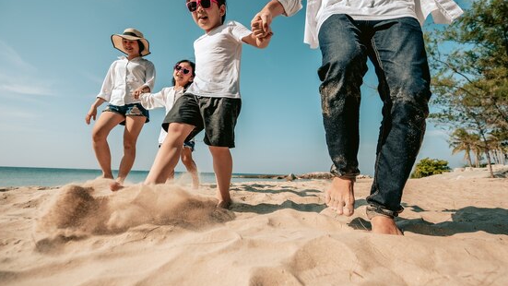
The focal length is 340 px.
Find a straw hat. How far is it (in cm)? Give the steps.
Position in the image: (130, 36)
Opposite edges: (112, 36), (148, 44)
Span in pixels = √((148 - 112)² + (44 - 36)²) = 37 px
Physical span ≈ 38.4 cm
Depth = focal length × physical span / span in pixels = 340 × 38.4 / 37 = 352.9 cm
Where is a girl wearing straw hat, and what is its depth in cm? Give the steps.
Position in the image: (122, 103)
Opposite edges: (111, 188), (135, 29)
Span in pixels = √((135 - 111)² + (188 - 29)²) = 161 px
Physical span ≈ 154.0 cm
Depth = focal length × physical span / span in pixels = 340 × 154.0 / 161 = 325.2 cm
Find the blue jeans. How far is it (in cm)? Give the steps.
Position in the image: (392, 89)
Opposite edges: (368, 20), (386, 214)
Span in pixels = √((386 - 368)² + (214 - 20)²) = 195 px
Physical span ≈ 87.7 cm
Depth = focal length × physical span / span in pixels = 340 × 87.7 / 195 = 152.9 cm
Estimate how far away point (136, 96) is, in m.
3.11
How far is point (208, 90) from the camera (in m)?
2.29
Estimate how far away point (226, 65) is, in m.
2.38
